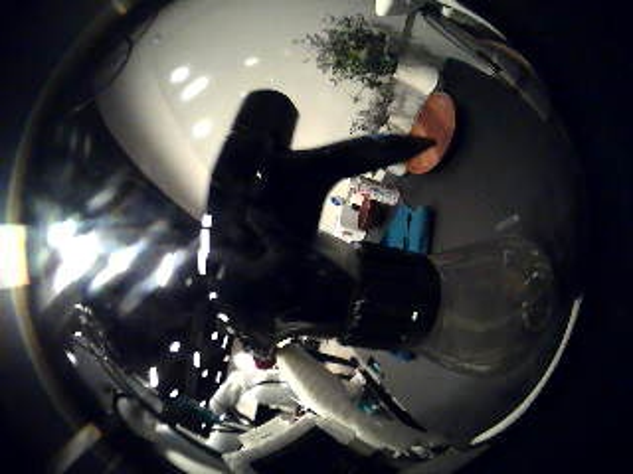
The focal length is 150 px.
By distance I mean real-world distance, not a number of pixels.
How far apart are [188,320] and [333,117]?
468.2 centimetres

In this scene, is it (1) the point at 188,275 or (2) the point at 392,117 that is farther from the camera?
(1) the point at 188,275

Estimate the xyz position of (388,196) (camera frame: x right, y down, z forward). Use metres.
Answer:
(0.288, -0.141, 0.536)

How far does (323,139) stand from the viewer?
0.719 metres

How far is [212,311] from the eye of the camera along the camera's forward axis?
11.319 feet

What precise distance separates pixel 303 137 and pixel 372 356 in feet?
3.354

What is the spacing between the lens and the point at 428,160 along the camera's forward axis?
1.033 feet

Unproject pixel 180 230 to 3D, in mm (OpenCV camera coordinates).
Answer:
(-2833, -62, 2543)

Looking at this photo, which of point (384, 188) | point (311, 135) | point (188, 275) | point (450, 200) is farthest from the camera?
point (188, 275)

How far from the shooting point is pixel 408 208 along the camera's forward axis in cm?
43.7

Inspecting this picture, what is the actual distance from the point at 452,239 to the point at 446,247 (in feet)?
0.072

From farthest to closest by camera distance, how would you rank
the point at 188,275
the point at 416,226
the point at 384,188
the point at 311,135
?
the point at 188,275
the point at 311,135
the point at 384,188
the point at 416,226

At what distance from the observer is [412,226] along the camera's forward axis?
0.382m

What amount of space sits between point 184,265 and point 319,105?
3.842 metres

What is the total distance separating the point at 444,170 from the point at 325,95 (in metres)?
0.554

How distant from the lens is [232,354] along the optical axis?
3938 mm

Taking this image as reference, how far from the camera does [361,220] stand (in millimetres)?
781

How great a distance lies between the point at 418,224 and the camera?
332mm

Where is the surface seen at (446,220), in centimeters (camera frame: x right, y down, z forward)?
(29.4, -2.8, 26.5)

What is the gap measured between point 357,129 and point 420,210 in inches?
17.01

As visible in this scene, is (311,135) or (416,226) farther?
(311,135)

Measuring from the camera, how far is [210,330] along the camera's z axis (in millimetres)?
3342

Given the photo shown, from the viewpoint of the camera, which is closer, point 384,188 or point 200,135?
point 384,188
